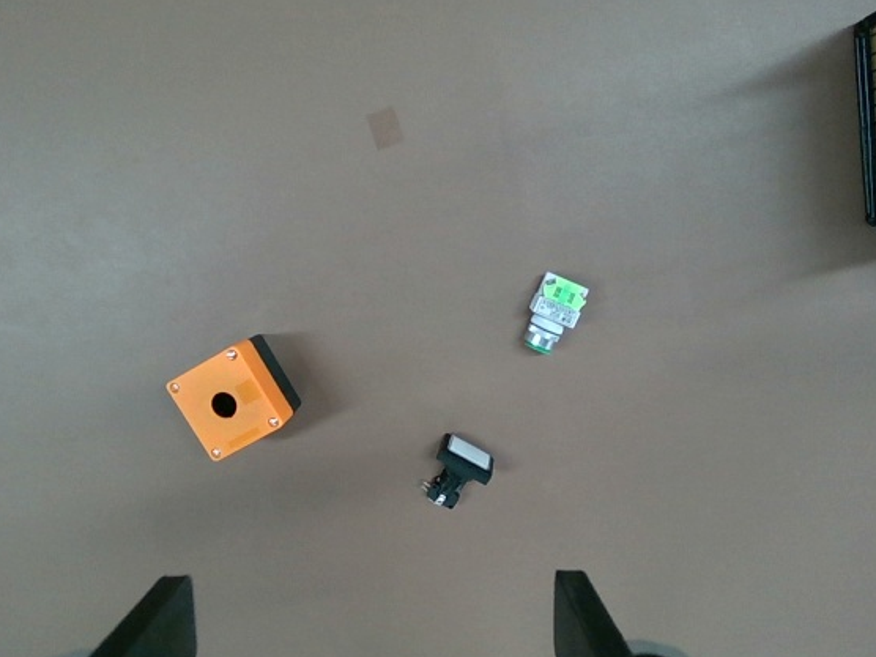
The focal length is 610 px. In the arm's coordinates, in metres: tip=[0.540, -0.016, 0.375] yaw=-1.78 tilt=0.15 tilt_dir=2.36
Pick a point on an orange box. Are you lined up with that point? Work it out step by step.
Orange box: at (233, 397)
Spot straight below the gripper: (439, 335)
Error right in the image: about -0.167 m
Error up in the image: about -0.042 m
Image right, in the arm's axes = (cos(yaw), sin(yaw)) = (cos(-1.78), sin(-1.78)) = (-0.208, -0.978)
Image up, in the arm's axes = (-sin(yaw), cos(yaw)) = (0.978, -0.208)
Move = error right * image right + error up * image up = -0.167 * (-0.208, -0.978) + (-0.042) * (0.978, -0.208) = (-0.006, 0.172) m
New position = tip + move = (0.540, -0.016) + (-0.006, 0.172) = (0.534, 0.156) m
Distance to move = sqrt((-0.006)^2 + 0.172^2) = 0.172 m
Lined up (within 0.02 m)? 0.172 >= 0.02, so no
